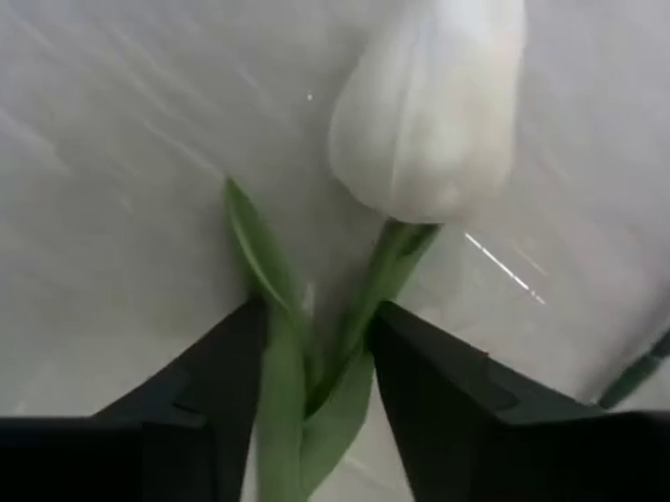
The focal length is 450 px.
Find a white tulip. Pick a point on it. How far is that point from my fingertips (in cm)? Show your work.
Where the fingertips would meet: pixel (325, 323), depth ~ 10.9 cm
White tulip: pixel (422, 120), depth ~ 8.2 cm
Ahead = object depth - fingertip depth = 8.2 - 10.9 = -2.7 cm
Right of the fingertips ~ 1.5 cm
Down from the fingertips ~ -4.1 cm
Total distance = sqrt(ahead**2 + right**2 + down**2) = sqrt((-2.7)**2 + 1.5**2 + (-4.1)**2) = 5.1 cm
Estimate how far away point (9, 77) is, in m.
0.094
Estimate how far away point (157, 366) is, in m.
0.115
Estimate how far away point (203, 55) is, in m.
0.096
